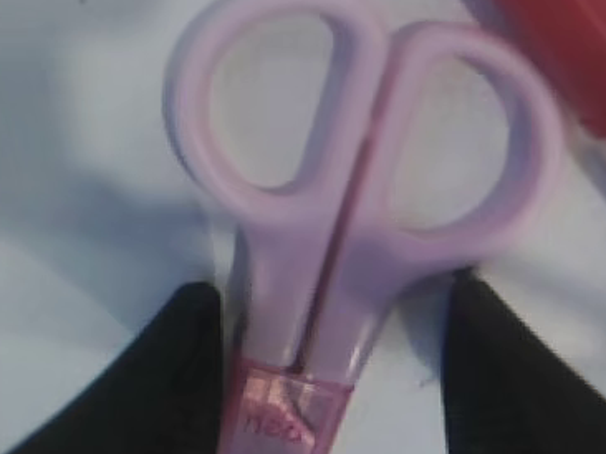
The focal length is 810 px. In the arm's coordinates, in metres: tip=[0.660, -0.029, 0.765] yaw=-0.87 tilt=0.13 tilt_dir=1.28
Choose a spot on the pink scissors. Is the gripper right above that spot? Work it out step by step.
Pink scissors: pixel (331, 262)
Where the gripper would land: (335, 342)
Error right in the image: about 0.000 m
Error up in the image: about 0.013 m
Image right, in the arm's axes = (cos(yaw), sin(yaw)) = (cos(-0.87), sin(-0.87)) = (0.645, -0.764)
Image up, in the arm's axes = (-sin(yaw), cos(yaw)) = (0.764, 0.645)
Move = error right * image right + error up * image up = 0.000 * (0.645, -0.764) + 0.013 * (0.764, 0.645) = (0.010, 0.008) m
Target = tip + move = (0.660, -0.029) + (0.010, 0.008) = (0.670, -0.021) m
Distance to move = sqrt(0.010^2 + 0.008^2) = 0.013 m
Lined up (within 0.02 m)? 0.013 < 0.02, so yes
